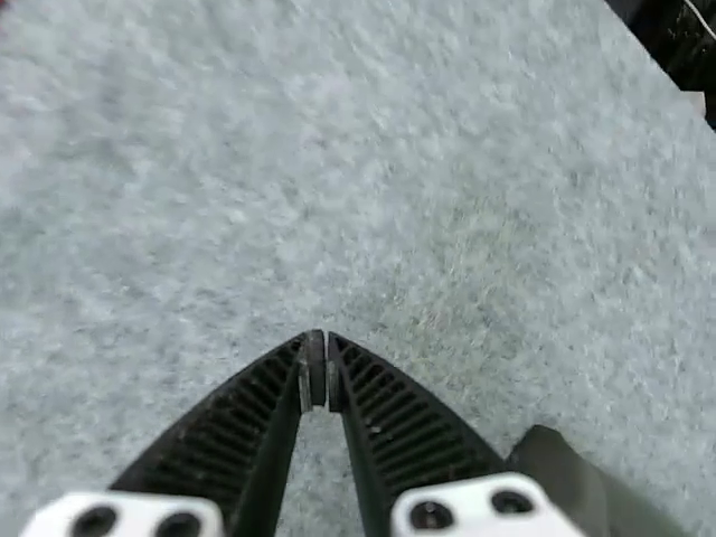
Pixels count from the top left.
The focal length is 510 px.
In the real scene, the spot at (180, 203) and the spot at (599, 19) are separated by 18.0cm, point to point.
The estimated distance from the spot at (637, 324) to the spot at (169, 243) is 18.4cm.
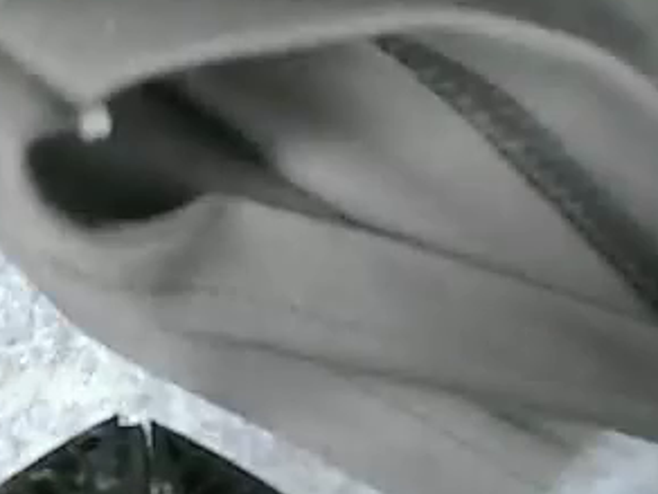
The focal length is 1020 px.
In the real scene, the spot at (607, 32) and the spot at (109, 486) are separated by 7.8cm, point to point.
The estimated distance from the spot at (46, 156) to the spot at (456, 237) is 5.2cm.
